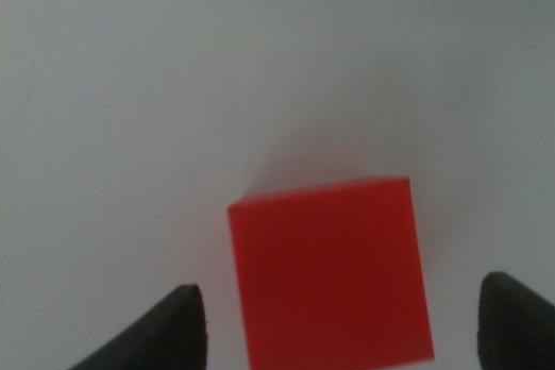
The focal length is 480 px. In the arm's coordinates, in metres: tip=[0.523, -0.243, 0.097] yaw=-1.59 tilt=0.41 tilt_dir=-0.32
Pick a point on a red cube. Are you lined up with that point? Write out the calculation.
Red cube: at (332, 278)
Spot straight below the gripper: (341, 292)
Error right in the image: about -0.003 m
Error up in the image: about 0.005 m
Image right, in the arm's axes = (cos(yaw), sin(yaw)) = (cos(-1.59), sin(-1.59)) = (-0.019, -1.000)
Image up, in the arm's axes = (-sin(yaw), cos(yaw)) = (1.000, -0.019)
Move = error right * image right + error up * image up = -0.003 * (-0.019, -1.000) + 0.005 * (1.000, -0.019) = (0.005, 0.003) m
New position = tip + move = (0.523, -0.243) + (0.005, 0.003) = (0.528, -0.240) m
Distance to move = sqrt(0.005^2 + 0.003^2) = 0.006 m
Lined up (within 0.02 m)? 0.006 < 0.02, so yes
